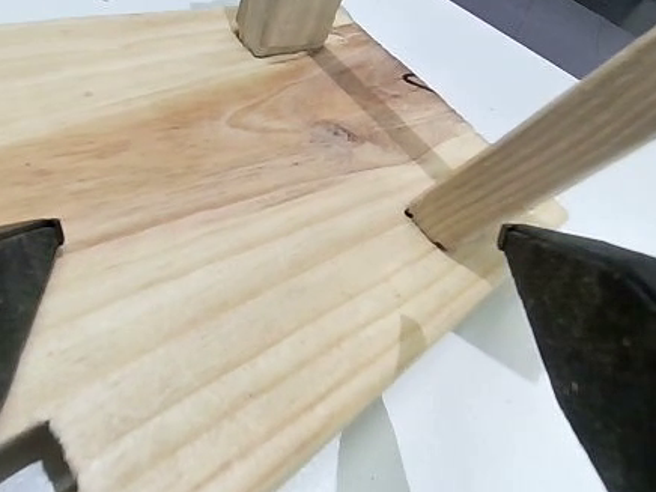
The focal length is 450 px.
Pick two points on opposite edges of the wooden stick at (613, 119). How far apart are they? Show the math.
Actual size ≈ 1.8 cm
Edge pixels: (586, 79), (634, 148)
Size in pixels = √((634 − 586)² + (148 − 79)²) = 84 px
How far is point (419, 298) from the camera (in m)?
0.124
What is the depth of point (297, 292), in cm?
11.3
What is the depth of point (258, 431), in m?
0.091
